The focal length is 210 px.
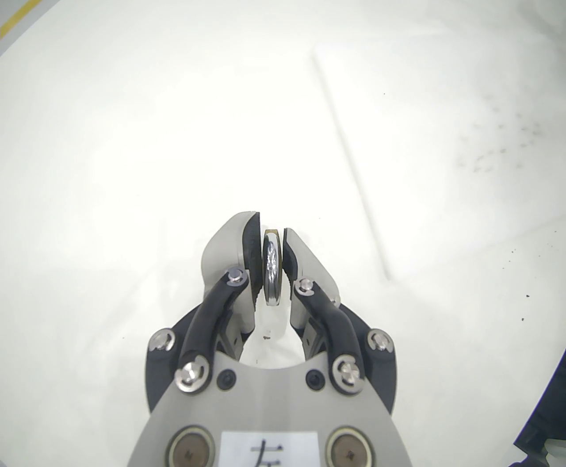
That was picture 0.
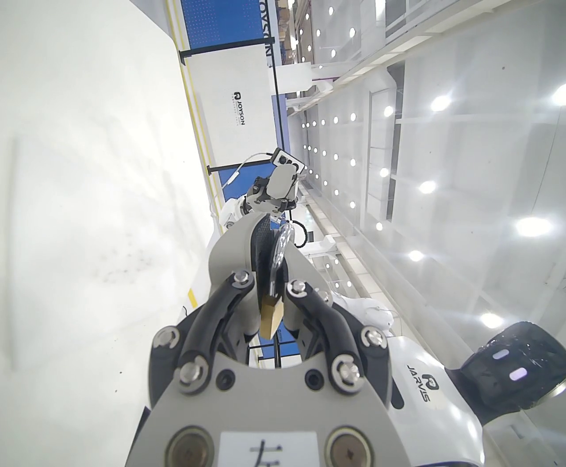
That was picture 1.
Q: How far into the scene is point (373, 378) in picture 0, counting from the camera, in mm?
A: 62 millimetres.
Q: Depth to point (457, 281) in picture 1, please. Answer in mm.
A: 4236 millimetres.
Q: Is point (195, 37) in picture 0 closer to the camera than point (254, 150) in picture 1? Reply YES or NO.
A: YES.
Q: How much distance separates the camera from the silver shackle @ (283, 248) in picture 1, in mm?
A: 116 millimetres.
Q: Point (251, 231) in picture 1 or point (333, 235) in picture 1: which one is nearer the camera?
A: Point (251, 231) in picture 1.
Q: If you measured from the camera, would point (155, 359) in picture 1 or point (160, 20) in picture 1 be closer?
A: Point (155, 359) in picture 1.
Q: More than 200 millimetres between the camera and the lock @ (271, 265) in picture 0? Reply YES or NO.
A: NO.
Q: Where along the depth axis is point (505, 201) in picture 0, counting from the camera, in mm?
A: 174 millimetres.
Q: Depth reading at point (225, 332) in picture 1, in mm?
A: 80 millimetres.
